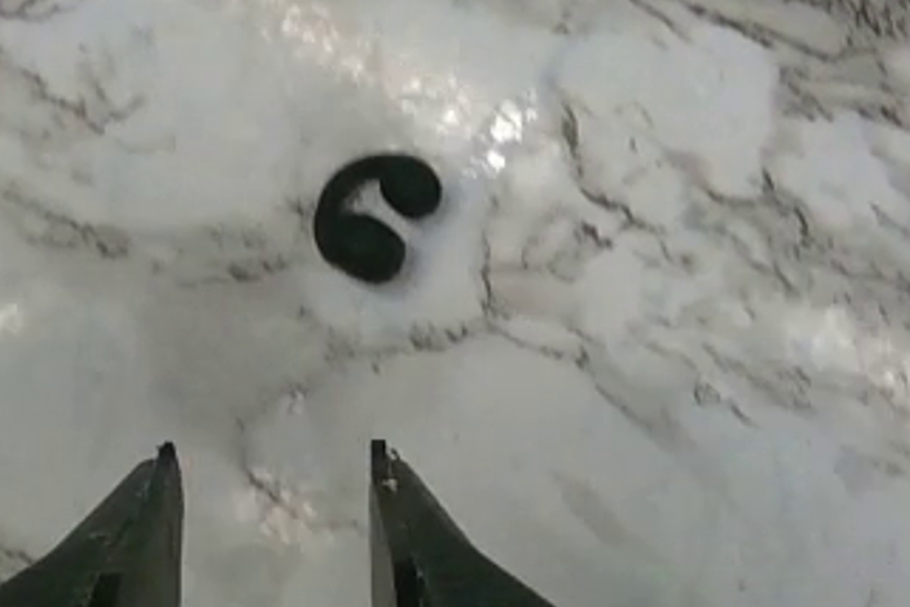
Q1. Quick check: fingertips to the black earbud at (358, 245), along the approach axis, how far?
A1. 73 mm

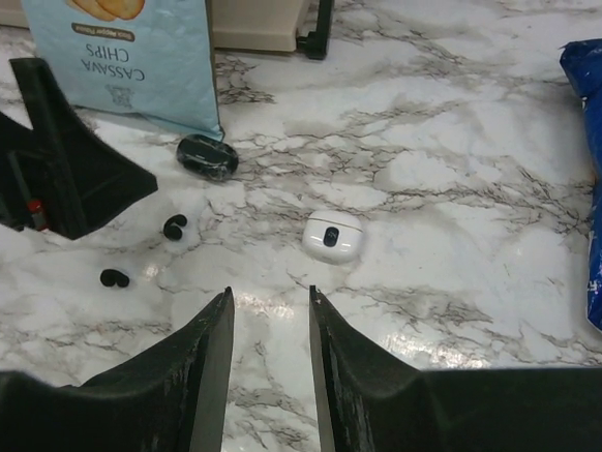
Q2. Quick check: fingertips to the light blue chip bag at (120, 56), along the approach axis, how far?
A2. 297 mm

